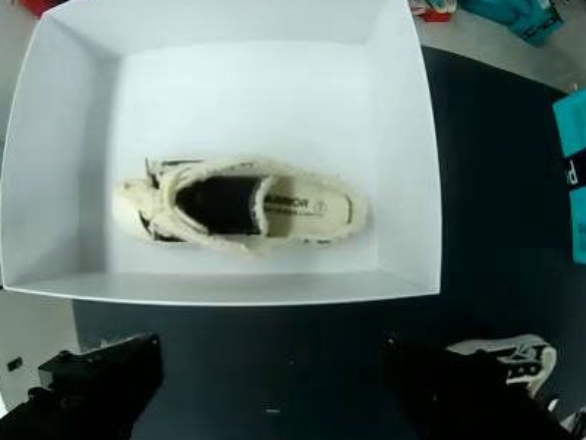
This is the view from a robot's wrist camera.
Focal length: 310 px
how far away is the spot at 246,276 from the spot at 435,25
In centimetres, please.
Roughly 109.6 centimetres
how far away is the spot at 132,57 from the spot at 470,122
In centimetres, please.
Roughly 47.2 centimetres
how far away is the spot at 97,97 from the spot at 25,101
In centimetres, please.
Roughly 12.7 centimetres
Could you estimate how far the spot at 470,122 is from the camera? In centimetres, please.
Roughly 36.9 centimetres
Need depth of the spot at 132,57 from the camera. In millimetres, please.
Roughly 335 millimetres
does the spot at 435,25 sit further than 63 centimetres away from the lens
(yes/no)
Yes
